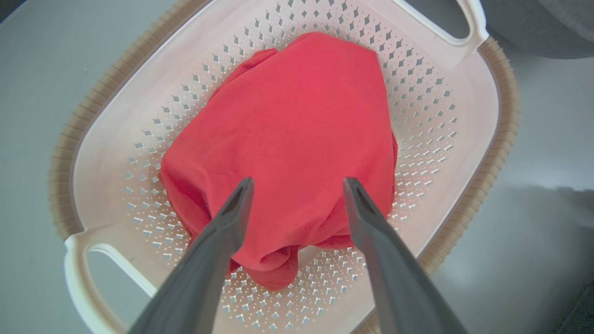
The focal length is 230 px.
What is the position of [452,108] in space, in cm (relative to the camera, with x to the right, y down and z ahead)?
(13.5, -6.1, 19.2)

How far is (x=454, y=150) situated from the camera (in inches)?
7.06

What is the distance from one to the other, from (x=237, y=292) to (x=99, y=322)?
108mm

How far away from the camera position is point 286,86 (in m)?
0.20

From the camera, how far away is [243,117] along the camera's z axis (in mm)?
193

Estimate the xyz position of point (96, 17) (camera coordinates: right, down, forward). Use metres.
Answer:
(-0.286, -0.227, 0.294)

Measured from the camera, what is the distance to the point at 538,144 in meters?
0.26

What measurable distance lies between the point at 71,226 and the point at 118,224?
3.0cm

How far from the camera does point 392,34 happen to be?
0.20 metres

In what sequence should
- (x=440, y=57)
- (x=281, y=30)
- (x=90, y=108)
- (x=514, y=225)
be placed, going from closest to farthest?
(x=90, y=108)
(x=440, y=57)
(x=281, y=30)
(x=514, y=225)

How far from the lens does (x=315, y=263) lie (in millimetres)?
232

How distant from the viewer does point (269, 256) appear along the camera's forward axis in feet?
0.60

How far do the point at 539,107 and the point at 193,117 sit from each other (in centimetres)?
41.7

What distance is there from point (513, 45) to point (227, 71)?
38.9 centimetres

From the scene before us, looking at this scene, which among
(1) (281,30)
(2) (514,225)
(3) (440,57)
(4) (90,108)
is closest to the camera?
(4) (90,108)

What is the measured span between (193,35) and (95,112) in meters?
0.09

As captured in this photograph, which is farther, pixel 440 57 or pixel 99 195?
pixel 440 57

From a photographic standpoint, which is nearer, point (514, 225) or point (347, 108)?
point (347, 108)

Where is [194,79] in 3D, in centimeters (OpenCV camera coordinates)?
(-9.5, -8.9, 20.1)

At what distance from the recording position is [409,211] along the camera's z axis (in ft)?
0.60

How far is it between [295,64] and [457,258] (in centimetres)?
30.3

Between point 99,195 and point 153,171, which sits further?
point 153,171

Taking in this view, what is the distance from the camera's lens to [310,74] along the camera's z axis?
0.657ft
